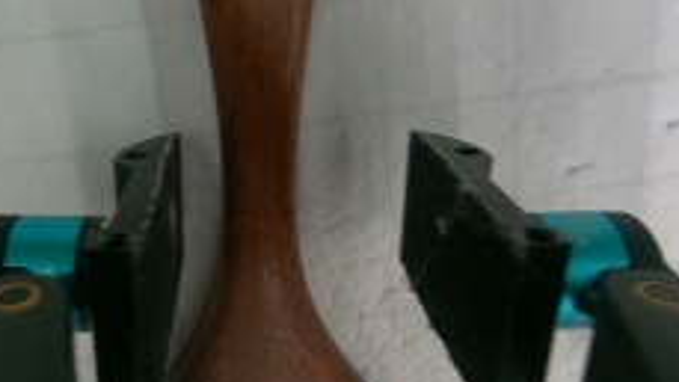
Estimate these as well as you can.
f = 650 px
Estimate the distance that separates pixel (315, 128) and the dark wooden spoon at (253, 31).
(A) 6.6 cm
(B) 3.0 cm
(B) 3.0 cm
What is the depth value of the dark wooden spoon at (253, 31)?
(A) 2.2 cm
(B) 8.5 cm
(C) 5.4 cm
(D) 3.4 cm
(B) 8.5 cm
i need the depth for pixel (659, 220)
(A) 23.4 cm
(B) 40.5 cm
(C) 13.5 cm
(C) 13.5 cm
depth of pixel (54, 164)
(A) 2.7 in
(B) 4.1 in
(B) 4.1 in
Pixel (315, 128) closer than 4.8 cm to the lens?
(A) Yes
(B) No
(B) No
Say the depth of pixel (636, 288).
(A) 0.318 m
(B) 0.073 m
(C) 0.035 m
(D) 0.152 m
(B) 0.073 m
